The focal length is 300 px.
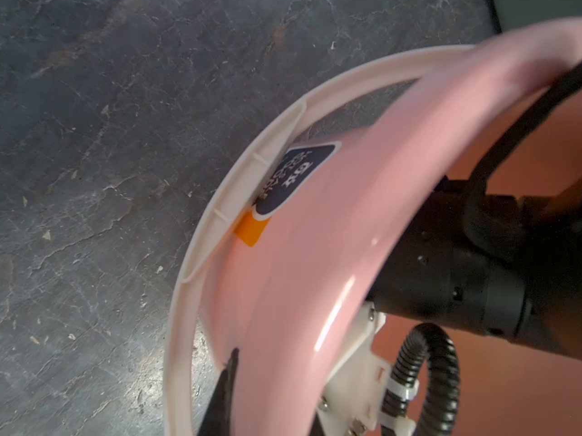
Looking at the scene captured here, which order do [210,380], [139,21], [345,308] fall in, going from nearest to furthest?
[345,308]
[139,21]
[210,380]

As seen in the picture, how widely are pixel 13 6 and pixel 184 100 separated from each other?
0.114 m

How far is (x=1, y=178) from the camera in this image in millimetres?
176

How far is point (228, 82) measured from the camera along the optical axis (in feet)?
0.798

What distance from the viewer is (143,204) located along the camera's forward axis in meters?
0.215

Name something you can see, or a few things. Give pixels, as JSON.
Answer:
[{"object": "white handle", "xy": [199, 259]}]

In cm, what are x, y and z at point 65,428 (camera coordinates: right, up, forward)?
(-15.8, -13.8, 19.6)

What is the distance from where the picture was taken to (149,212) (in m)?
0.217

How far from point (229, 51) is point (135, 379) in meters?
0.250

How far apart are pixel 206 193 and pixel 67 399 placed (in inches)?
6.62

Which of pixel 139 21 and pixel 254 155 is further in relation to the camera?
pixel 139 21

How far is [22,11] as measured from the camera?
0.588ft

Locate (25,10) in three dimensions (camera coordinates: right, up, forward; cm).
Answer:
(-17.1, 12.5, 18.0)

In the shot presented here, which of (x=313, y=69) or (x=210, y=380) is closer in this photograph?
(x=210, y=380)

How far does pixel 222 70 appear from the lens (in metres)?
0.241

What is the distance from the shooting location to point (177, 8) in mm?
223

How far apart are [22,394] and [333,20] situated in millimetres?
370

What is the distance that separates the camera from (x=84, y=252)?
198 mm
